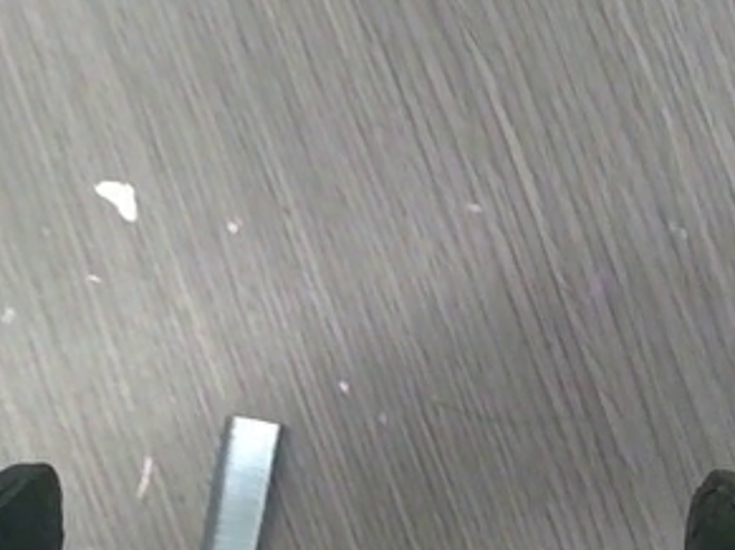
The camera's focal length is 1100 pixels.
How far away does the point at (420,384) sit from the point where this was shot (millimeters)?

253 mm

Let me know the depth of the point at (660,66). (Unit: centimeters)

25.8 cm

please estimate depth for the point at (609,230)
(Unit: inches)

10.1 in

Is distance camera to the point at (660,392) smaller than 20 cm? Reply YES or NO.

NO

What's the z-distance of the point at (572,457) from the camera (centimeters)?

25.2 cm

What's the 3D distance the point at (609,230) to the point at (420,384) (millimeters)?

57 mm

